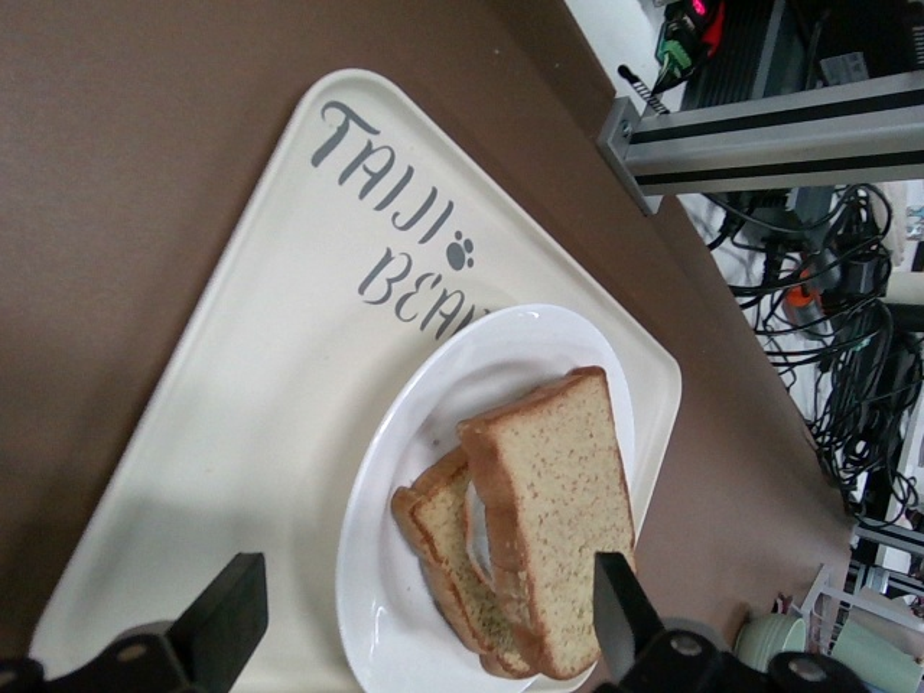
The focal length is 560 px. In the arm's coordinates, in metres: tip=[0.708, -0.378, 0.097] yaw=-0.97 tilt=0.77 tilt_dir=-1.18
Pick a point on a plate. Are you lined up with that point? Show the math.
Plate: pixel (433, 391)
Going straight down, the gripper lands at: (280, 464)
Error right in the picture ≈ 0.071 m
Error up in the picture ≈ 0.019 m
Picture right, in the arm's axes = (cos(yaw), sin(yaw)) = (cos(-0.97), sin(-0.97)) = (0.565, -0.825)
Picture up, in the arm's axes = (-sin(yaw), cos(yaw)) = (0.825, 0.565)
Move = error right * picture right + error up * picture up = 0.071 * (0.565, -0.825) + 0.019 * (0.825, 0.565) = (0.056, -0.048) m
Goal = tip + move = (0.708, -0.378) + (0.056, -0.048) = (0.764, -0.426) m
Distance to move = sqrt(0.056^2 + (-0.048)^2) = 0.074 m
Lined up (within 0.02 m)? 0.074 >= 0.02, so no
